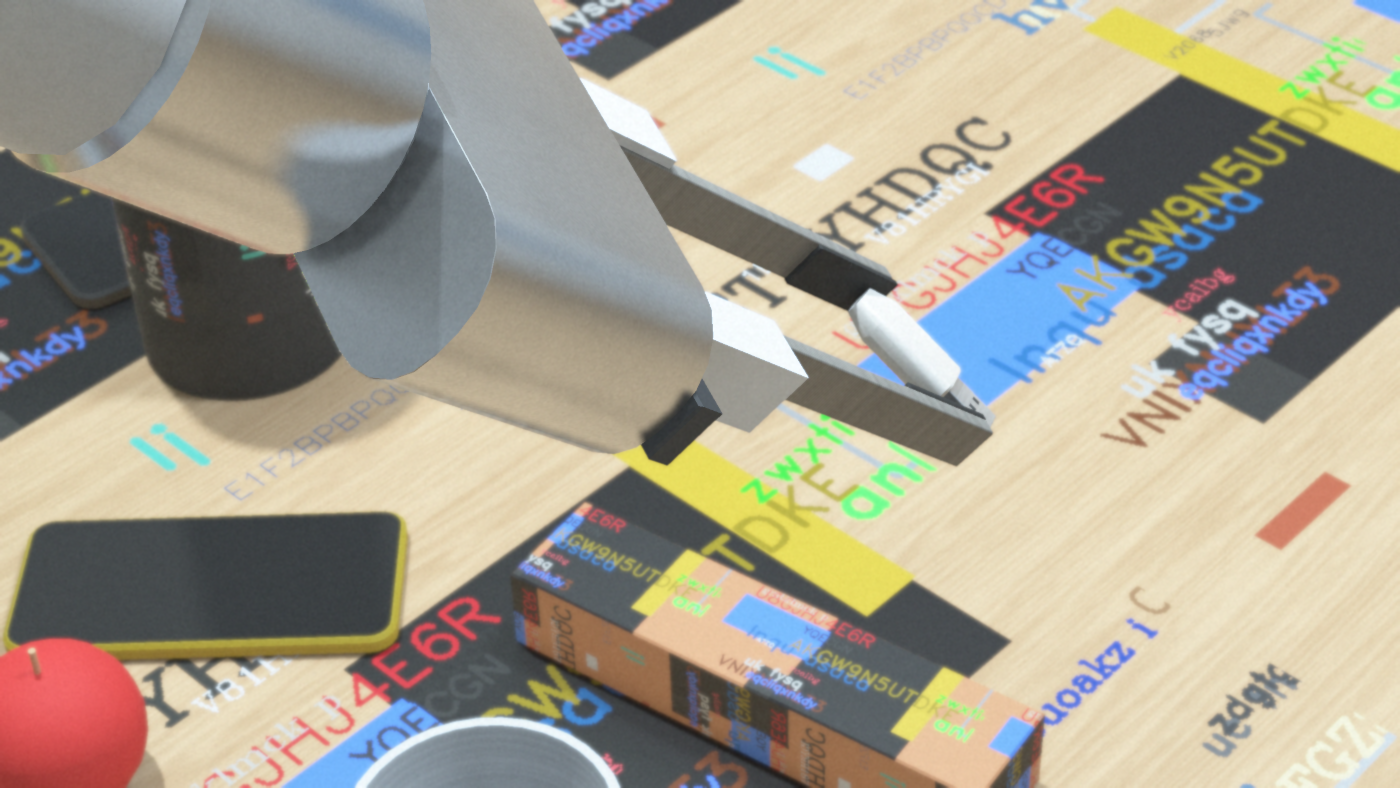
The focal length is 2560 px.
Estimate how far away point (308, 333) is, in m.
1.045
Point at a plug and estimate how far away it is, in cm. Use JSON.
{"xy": [910, 351], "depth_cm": 52.3}
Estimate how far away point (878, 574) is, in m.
0.966
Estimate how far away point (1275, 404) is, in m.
1.033
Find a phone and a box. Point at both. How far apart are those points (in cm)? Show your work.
Phone: at (214, 584), depth ≈ 95.9 cm
Box: at (763, 666), depth ≈ 88.3 cm
Difference in the image plane ≈ 20.5 cm
Depth difference = 95.9 - 88.3 = 7.6 cm
Distance = √(difference in the image plane² + depth difference²) = √(20.5² + 7.6²) = 21.9 cm
